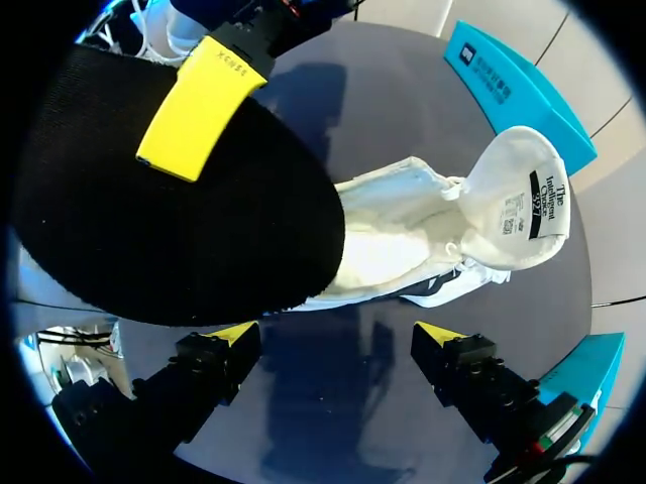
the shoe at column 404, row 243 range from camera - 18.0 cm
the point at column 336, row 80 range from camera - 27.7 cm
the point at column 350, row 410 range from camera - 17.5 cm
